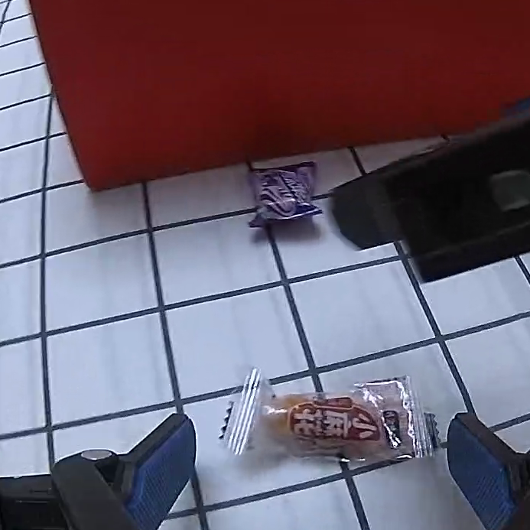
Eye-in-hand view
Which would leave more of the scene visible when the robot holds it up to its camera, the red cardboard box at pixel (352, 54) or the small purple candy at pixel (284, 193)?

The small purple candy.

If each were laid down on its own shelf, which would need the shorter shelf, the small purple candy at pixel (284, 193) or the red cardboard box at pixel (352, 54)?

The small purple candy.

